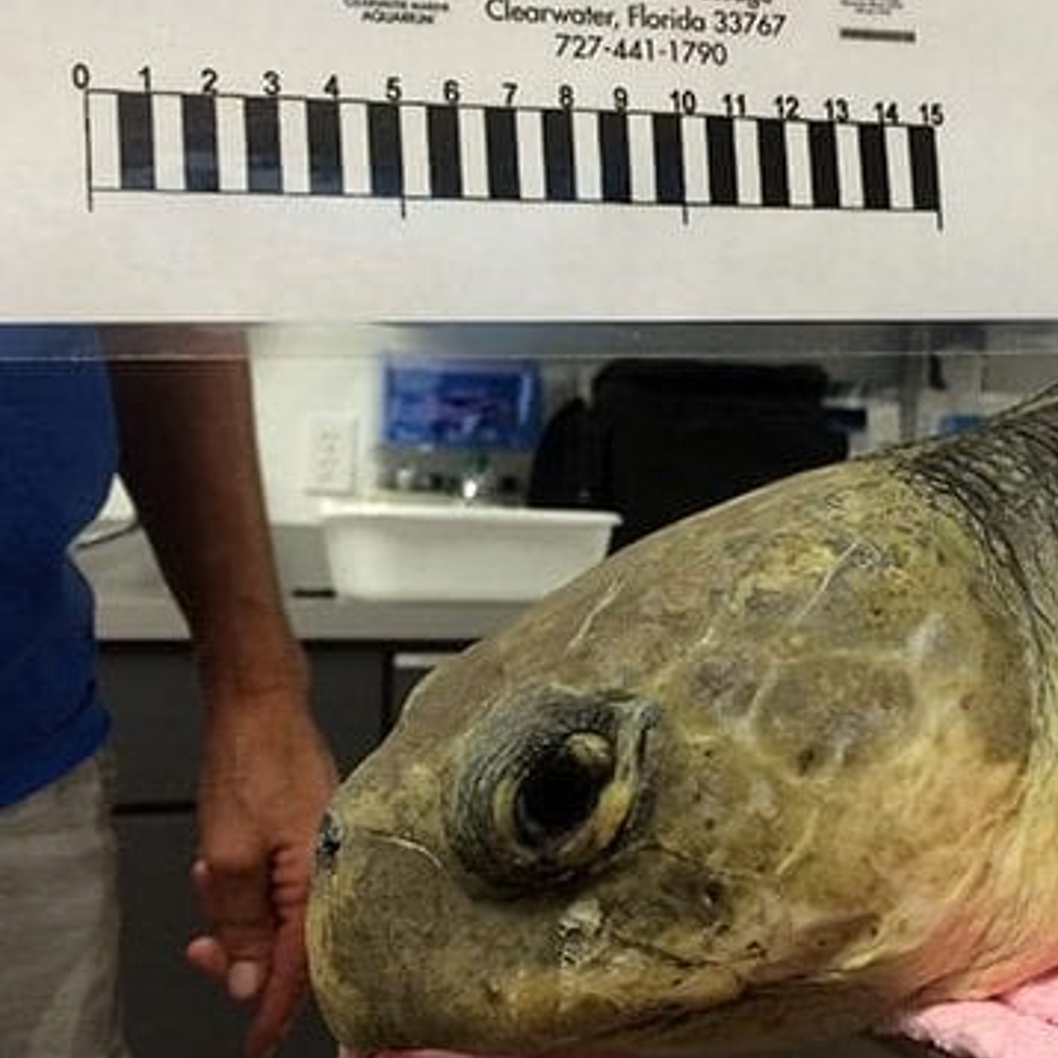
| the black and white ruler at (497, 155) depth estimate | 53.3 centimetres |
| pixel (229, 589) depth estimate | 71.9 centimetres |
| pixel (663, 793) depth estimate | 46.2 centimetres |
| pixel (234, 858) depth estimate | 69.1 centimetres |
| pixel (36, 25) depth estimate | 50.9 centimetres |
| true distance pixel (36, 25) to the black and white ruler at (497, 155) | 8.2 centimetres |
